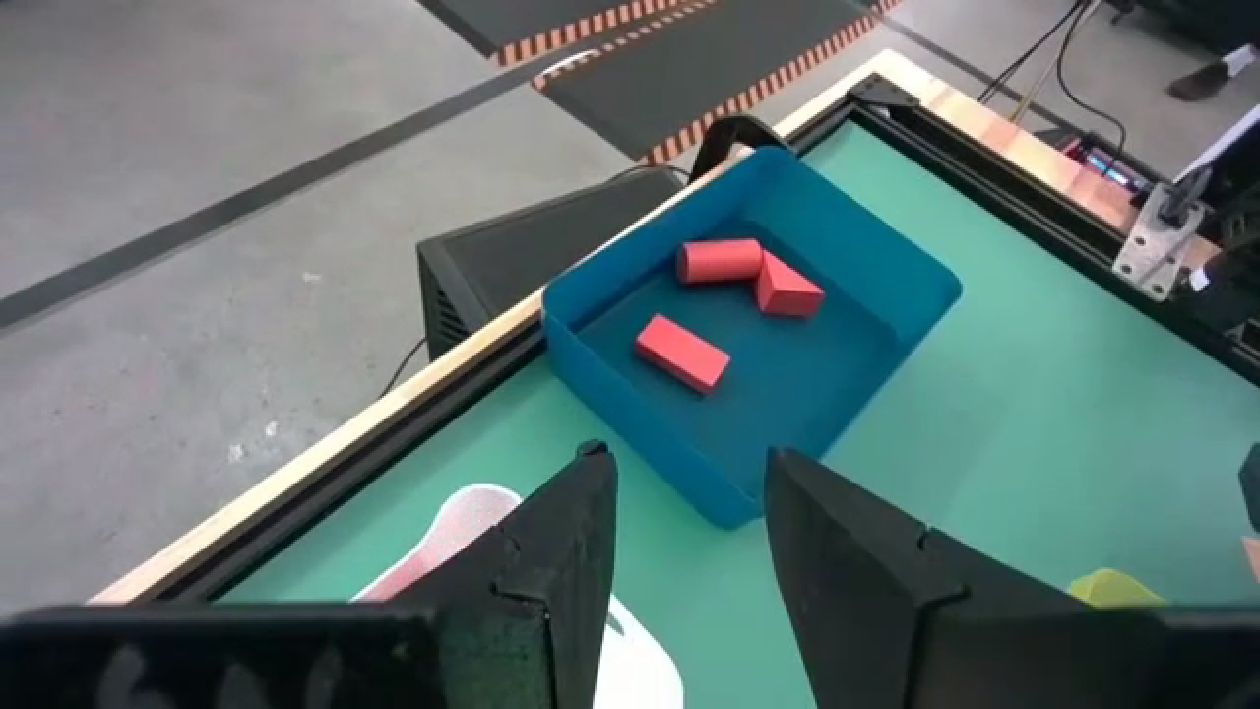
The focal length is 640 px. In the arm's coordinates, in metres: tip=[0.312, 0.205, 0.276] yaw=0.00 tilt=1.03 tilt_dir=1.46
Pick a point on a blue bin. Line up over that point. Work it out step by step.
Blue bin: at (865, 323)
Going straight down, the gripper lands: below the picture
Offset right in the picture ≈ 0.213 m
Offset up in the picture ≈ 0.277 m
Picture right, in the arm's axes = (cos(yaw), sin(yaw)) = (cos(0.00), sin(0.00)) = (1.000, 0.000)
Picture up, in the arm's axes = (-sin(yaw), cos(yaw)) = (0.000, 1.000)
Move = offset right · picture right + offset up · picture up = 0.213 · (1.000, 0.000) + 0.277 · (0.000, 1.000) = (0.213, 0.277) m
New position = tip + move = (0.312, 0.205) + (0.213, 0.277) = (0.525, 0.482) m
Distance to move = √(0.213² + 0.277²) = 0.349 m
Lined up to begin with (within 0.02 m)? 0.349 ≥ 0.02, so no
